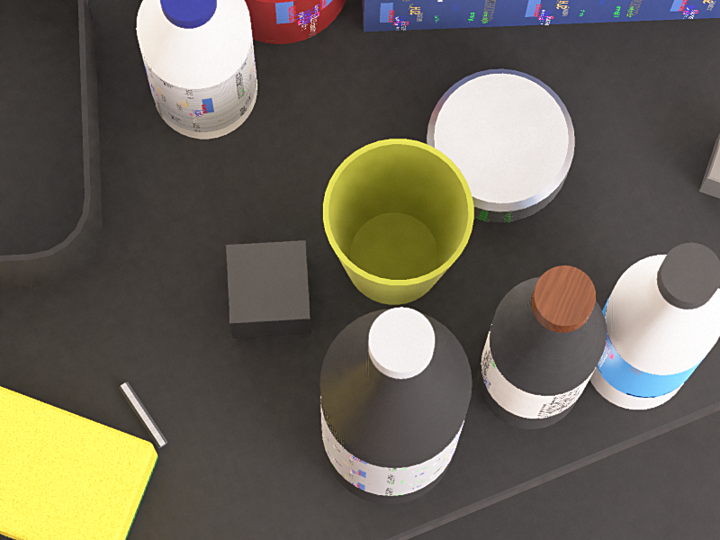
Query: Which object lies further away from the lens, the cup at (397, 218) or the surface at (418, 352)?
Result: the cup at (397, 218)
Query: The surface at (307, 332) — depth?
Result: 144 centimeters
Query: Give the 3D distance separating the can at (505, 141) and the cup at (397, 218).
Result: 8 centimeters
